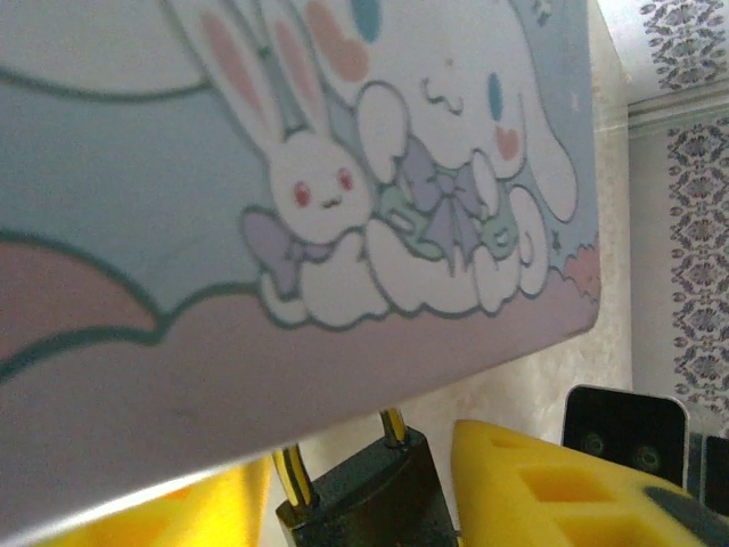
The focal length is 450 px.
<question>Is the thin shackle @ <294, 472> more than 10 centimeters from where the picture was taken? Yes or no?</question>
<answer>No.</answer>
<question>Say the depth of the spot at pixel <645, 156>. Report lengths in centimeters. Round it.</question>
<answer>Around 65 centimeters.</answer>
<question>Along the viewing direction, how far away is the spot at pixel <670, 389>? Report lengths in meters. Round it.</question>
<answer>Around 0.57 meters.</answer>
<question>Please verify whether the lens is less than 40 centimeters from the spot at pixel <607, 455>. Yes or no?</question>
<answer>Yes.</answer>
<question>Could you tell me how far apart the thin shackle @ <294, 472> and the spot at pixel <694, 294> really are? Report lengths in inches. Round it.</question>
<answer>Around 26 inches.</answer>
